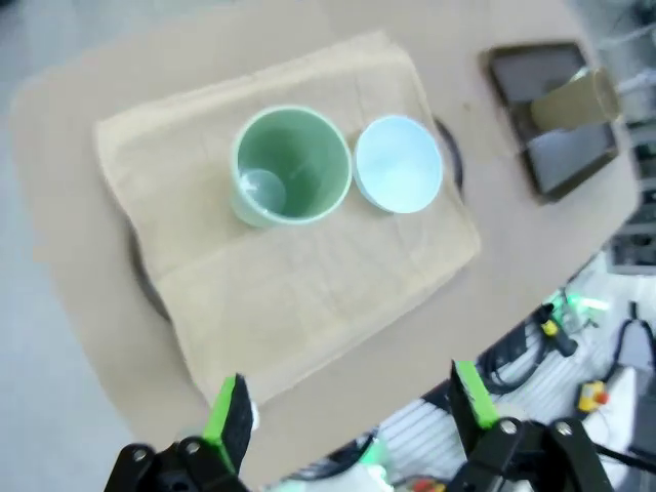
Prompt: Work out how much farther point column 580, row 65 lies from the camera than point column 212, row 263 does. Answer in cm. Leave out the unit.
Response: 25.8

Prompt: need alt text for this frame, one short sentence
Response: A green container and a pale blue bowl sit on a beige cloth on a tan table, with open gripper fingers in the foreground.

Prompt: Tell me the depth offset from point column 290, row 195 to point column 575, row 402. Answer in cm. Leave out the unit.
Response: 45.7

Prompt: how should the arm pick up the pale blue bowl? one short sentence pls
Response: Grip it gently by the rim, keeping clear of the green container right beside it.

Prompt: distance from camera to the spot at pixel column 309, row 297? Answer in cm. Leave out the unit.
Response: 41.9

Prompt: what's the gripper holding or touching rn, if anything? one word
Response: Nothing

